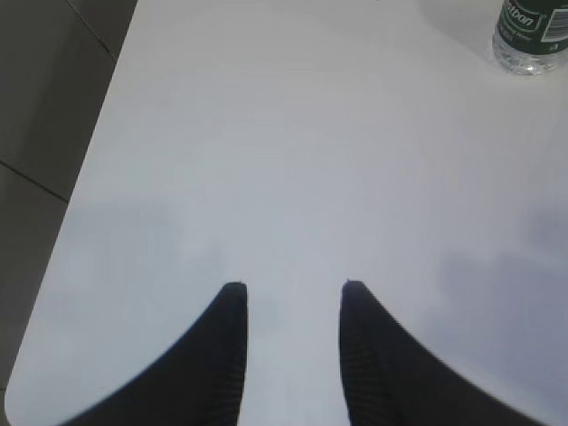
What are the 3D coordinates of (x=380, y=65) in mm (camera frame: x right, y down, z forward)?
(86, -132, 394)

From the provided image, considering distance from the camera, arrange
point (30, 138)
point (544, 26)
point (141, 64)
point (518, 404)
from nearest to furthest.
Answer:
point (518, 404) → point (544, 26) → point (141, 64) → point (30, 138)

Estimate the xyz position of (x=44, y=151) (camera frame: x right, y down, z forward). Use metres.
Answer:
(-0.482, -0.124, 0.901)

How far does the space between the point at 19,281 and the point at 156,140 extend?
1.939ft

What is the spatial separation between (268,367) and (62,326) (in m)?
0.174

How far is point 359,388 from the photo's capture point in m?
0.096

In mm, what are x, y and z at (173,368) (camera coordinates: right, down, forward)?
(-19, 27, 79)

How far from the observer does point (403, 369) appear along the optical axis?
79 millimetres

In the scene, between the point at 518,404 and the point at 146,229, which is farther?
the point at 146,229

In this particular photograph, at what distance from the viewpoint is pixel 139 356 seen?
0.342 meters

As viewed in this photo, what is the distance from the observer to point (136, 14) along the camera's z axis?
484 millimetres

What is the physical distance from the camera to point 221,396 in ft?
0.274

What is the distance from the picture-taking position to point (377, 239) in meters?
0.337

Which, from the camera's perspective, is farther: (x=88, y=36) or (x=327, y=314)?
(x=88, y=36)

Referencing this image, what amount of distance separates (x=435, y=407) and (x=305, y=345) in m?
0.261

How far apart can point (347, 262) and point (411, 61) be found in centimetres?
18.9

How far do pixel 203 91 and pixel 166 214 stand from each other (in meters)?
0.127

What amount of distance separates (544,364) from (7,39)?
3.091 ft

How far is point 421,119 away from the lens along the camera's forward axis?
0.366 meters

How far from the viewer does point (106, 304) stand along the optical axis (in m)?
0.363

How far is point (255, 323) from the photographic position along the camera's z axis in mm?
333

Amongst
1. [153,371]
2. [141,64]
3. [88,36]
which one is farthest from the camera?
[88,36]

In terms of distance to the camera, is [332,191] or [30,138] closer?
[332,191]
